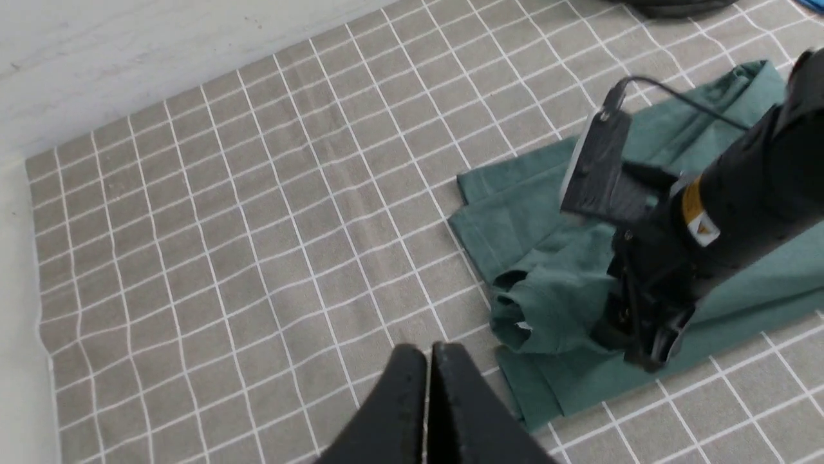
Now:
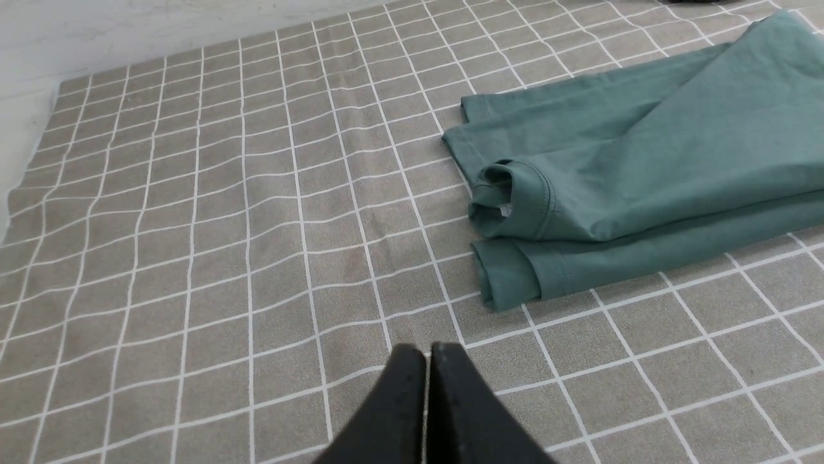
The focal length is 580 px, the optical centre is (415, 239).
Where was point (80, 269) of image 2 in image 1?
[144, 413]
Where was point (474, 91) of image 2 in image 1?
[465, 160]
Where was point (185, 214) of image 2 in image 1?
[223, 340]
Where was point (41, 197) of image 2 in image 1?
[74, 333]
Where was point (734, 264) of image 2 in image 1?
[716, 368]
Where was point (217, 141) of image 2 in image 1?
[224, 242]
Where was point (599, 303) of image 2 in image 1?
[611, 417]
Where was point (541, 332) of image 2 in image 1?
[567, 452]
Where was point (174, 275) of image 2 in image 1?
[236, 413]
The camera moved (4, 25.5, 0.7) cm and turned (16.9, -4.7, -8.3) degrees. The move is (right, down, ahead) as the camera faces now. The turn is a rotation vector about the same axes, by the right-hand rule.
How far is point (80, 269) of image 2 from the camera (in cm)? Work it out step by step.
In image 1: (144, 413)
Lens distortion: small
Without the rotation = (144, 413) rotated by (-16.9, 4.7, 8.3) degrees = (132, 567)
Shift in y = 567 - 269 = 298 px
Pixels from centre = 567 - 239 = 328 px
Depth = (focal length · move down - pixels from centre · move ahead) / shift = (580 · 25.5 - 328 · 0.7) / 298 = (14790 - 229.6) / 298 = 14560.4 / 298 = 48.9 cm
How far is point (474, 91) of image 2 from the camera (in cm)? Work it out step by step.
In image 1: (465, 160)
Lens distortion: small
Without the rotation = (465, 160) rotated by (-16.9, 4.7, 8.3) degrees = (513, 344)
Shift in y = 344 - 91 = 253 px
Pixels from centre = 344 - 239 = 105 px
Depth = (focal length · move down - pixels from centre · move ahead) / shift = (580 · 25.5 - 105 · 0.7) / 253 = (14790 - 73.5) / 253 = 14716.5 / 253 = 58.2 cm
